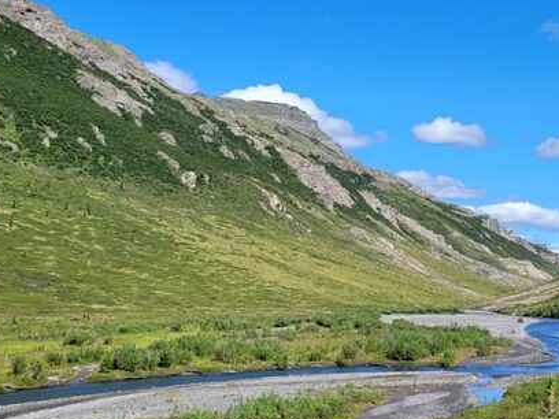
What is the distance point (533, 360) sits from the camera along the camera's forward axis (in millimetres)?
63713

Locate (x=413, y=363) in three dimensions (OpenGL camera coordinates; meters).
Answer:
(14.15, -16.27, -64.24)

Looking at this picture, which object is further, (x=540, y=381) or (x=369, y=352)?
(x=369, y=352)

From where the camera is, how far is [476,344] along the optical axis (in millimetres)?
72972

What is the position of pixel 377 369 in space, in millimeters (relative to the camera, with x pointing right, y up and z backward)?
(9815, -15876, -60950)

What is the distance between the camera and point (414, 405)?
41.3m

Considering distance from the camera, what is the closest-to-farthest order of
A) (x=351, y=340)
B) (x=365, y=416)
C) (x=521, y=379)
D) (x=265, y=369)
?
1. (x=365, y=416)
2. (x=521, y=379)
3. (x=265, y=369)
4. (x=351, y=340)

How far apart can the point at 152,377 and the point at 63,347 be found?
1225 centimetres

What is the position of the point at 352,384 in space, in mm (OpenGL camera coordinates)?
(5911, -13908, -48992)

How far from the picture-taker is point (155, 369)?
56912 millimetres

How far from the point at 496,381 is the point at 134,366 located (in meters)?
31.4

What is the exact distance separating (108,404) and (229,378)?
14.5 meters

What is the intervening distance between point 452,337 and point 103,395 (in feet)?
144

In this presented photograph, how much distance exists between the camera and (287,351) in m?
66.6

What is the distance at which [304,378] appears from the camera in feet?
173

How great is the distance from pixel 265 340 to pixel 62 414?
35.2 metres

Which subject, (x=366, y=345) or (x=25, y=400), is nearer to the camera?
(x=25, y=400)

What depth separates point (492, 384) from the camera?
50290 mm

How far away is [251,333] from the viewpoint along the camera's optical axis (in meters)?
78.2

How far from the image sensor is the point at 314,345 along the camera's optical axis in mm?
70246

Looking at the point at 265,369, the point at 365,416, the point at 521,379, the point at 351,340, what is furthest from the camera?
the point at 351,340

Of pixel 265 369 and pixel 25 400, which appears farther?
pixel 265 369

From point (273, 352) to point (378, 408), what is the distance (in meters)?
24.0
